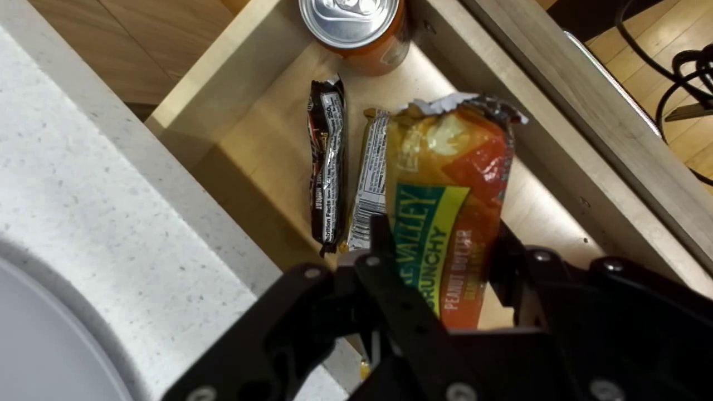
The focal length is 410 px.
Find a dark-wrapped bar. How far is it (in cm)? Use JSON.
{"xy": [326, 161], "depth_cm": 30.3}
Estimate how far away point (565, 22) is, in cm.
65.5
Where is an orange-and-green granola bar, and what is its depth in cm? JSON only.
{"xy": [462, 161], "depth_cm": 12.8}
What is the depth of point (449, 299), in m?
0.152
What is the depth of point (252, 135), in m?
0.340
